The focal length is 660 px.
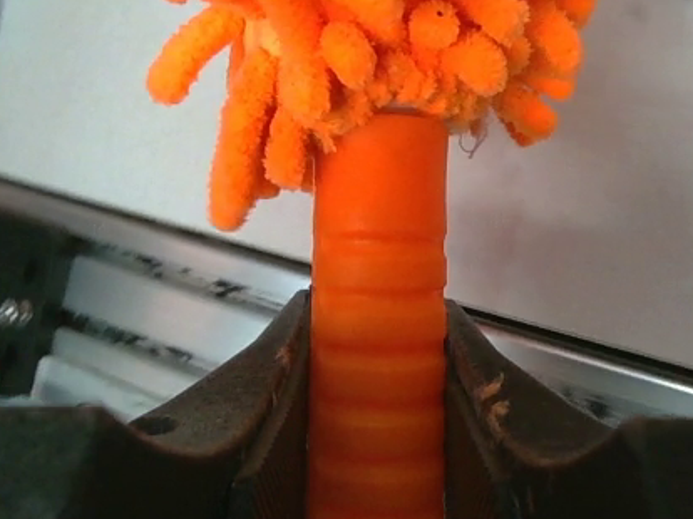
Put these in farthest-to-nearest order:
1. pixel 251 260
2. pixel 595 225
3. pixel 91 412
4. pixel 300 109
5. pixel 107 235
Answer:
1. pixel 107 235
2. pixel 251 260
3. pixel 595 225
4. pixel 300 109
5. pixel 91 412

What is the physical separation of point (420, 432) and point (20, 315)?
0.687 ft

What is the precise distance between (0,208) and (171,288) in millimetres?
88

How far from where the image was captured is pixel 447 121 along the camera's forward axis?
11.7cm

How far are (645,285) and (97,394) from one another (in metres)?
0.202

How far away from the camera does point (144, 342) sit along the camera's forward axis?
26.1cm

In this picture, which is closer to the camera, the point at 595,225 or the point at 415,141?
the point at 415,141

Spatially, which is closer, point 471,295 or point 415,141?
point 415,141

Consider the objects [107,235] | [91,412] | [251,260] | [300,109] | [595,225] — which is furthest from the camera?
[107,235]

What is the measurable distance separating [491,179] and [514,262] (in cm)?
2.8

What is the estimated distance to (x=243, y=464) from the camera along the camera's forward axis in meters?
0.064

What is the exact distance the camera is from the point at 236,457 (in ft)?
0.206

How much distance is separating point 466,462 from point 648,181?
144mm

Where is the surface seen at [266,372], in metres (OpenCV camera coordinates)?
(-0.011, 0.016, 0.098)

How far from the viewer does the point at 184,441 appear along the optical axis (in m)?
0.071

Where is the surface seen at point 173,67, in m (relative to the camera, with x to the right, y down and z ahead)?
(-0.029, -0.032, 0.112)

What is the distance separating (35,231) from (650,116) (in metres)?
0.231

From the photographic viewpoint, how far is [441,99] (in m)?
0.110

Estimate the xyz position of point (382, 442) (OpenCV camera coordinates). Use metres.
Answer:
(0.006, 0.030, 0.110)

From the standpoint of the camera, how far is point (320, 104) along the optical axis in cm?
10.3

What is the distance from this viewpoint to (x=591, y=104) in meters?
0.200

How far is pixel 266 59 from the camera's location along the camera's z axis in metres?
0.110

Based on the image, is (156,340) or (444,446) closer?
(444,446)
